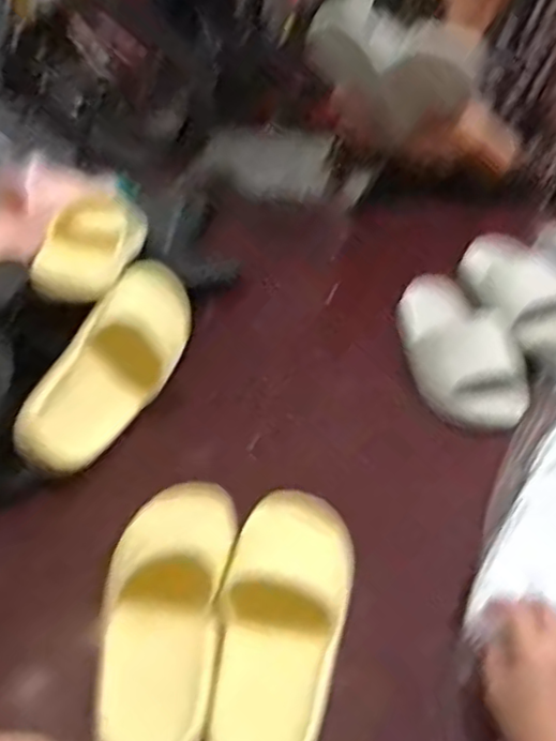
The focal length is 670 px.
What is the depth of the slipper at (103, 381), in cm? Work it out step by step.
Edge pixels: (178, 278), (38, 469)
Physical span across the view ≈ 25.3 cm
Apparent span = sqrt((178 - 38)^2 + (469 - 278)^2) = 237 px
Distance from the camera = focal length * physical span / apparent span = 670 * 25.3 / 237 = 71.5 cm
